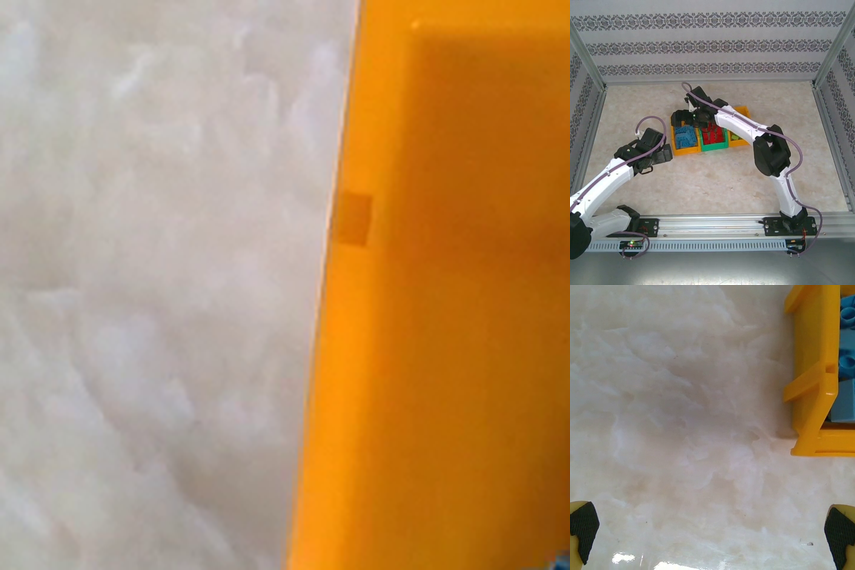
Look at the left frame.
distance between the spot at pixel (129, 310) and the orange plastic bin seen at (330, 485) = 0.158m
more distant: the spot at pixel (302, 313) or the orange plastic bin seen at (330, 485) = the spot at pixel (302, 313)
the spot at pixel (448, 304) compared to the spot at pixel (124, 49), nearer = the spot at pixel (448, 304)
